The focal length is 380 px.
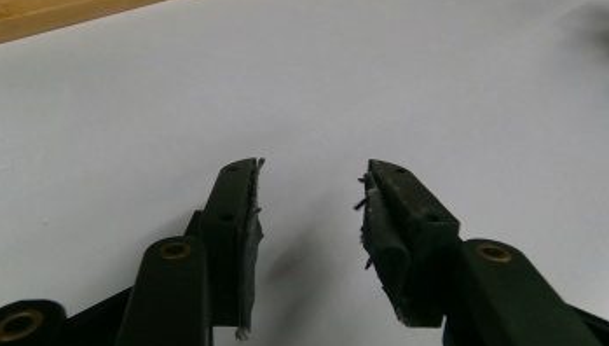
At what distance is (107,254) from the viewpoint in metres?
0.113

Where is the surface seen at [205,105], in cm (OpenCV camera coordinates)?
(-4.1, -2.8, 15.3)

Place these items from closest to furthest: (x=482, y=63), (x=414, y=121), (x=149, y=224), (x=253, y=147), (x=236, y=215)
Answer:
(x=236, y=215) < (x=149, y=224) < (x=253, y=147) < (x=414, y=121) < (x=482, y=63)

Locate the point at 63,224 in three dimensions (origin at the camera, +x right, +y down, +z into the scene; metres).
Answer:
(-0.077, 0.016, 0.115)

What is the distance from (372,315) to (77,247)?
0.313 ft

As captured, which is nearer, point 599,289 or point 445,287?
point 445,287

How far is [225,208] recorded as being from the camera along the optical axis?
0.076 m

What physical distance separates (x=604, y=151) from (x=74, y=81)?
9.60 inches

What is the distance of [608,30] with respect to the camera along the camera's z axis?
259mm

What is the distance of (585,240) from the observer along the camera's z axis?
0.525 ft

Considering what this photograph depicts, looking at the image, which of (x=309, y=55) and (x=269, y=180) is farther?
(x=309, y=55)

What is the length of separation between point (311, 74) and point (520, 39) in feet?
0.461

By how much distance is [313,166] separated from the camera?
14.9cm

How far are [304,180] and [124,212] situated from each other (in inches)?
2.54

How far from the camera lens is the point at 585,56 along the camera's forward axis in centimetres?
23.6

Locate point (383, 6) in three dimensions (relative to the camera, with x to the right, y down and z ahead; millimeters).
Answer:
(45, -96, 220)

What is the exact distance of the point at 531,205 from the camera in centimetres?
16.3

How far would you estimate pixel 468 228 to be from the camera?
0.492 ft

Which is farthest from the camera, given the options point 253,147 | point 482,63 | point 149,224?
point 482,63

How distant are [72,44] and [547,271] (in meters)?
0.211

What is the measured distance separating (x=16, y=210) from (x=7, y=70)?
0.208 feet

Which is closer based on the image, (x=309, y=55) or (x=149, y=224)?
(x=149, y=224)

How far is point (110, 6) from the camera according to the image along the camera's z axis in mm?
166
